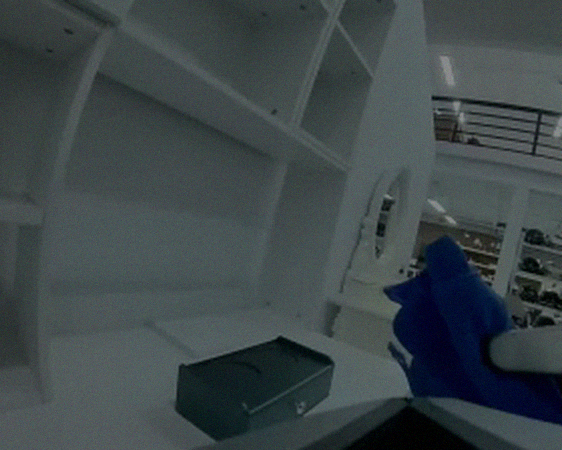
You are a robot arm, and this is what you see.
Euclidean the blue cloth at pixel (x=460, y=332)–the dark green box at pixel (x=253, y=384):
38.0 cm
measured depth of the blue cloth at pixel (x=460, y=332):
14.4 cm
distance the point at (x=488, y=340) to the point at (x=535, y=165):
427.7 cm
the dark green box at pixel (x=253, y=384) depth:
44.5 cm
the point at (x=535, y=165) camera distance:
296.5 cm
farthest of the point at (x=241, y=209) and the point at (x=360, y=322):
the point at (x=360, y=322)
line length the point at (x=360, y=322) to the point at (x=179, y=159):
109.8 cm
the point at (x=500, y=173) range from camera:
329.2 cm
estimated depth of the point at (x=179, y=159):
79.9 cm
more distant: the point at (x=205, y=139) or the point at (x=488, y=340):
the point at (x=205, y=139)
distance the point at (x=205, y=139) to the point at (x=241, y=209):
24.4 cm
